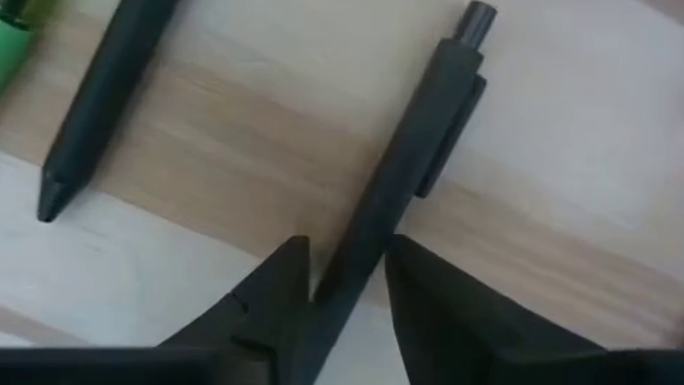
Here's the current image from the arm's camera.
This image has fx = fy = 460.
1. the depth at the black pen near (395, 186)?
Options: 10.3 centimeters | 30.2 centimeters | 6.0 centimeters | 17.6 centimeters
10.3 centimeters
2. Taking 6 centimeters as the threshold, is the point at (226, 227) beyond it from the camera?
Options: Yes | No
Yes
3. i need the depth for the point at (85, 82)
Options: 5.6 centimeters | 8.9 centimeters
8.9 centimeters
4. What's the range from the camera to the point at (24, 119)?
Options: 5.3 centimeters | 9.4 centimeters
9.4 centimeters
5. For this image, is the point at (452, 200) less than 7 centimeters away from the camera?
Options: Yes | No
No
